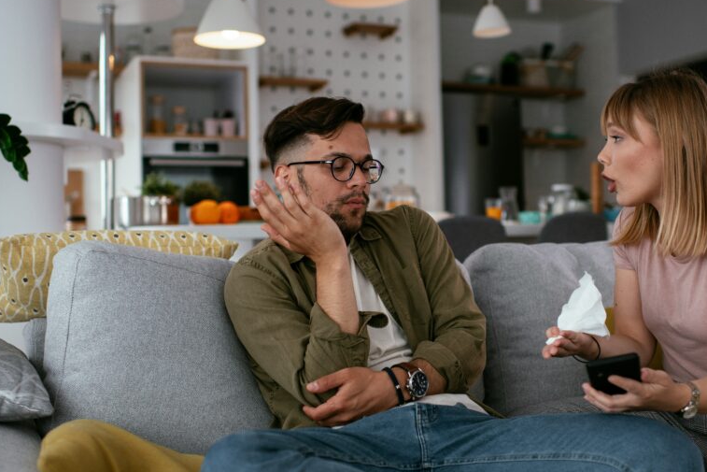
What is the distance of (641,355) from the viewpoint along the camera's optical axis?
1712 millimetres

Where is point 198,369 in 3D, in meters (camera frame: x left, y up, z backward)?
(0.31, -0.26, -1.72)

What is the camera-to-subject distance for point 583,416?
4.75ft

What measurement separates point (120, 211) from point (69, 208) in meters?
2.43

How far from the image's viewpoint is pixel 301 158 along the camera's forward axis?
184 centimetres

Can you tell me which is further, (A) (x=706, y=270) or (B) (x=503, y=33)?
(B) (x=503, y=33)

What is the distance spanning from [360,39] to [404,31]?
0.41 m

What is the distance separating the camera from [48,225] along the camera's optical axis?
2.94 meters

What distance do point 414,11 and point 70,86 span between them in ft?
9.26

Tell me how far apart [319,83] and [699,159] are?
5395mm

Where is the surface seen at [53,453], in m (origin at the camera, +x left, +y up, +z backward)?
(0.42, -0.31, -1.24)

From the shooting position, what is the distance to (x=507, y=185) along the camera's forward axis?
7304 mm

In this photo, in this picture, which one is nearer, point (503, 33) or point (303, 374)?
point (303, 374)

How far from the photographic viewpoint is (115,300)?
5.60 ft

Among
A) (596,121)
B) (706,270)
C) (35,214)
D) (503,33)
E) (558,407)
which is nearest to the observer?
(706,270)

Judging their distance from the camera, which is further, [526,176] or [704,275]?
[526,176]

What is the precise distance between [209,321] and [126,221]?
2566 millimetres

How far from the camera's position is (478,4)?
7.57 metres

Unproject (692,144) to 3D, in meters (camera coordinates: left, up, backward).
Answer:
(-0.63, 0.17, -1.59)

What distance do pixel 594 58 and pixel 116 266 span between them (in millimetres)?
6897

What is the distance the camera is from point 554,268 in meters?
2.22

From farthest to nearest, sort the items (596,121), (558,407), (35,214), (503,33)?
(596,121), (503,33), (35,214), (558,407)

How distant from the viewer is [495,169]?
7251 millimetres
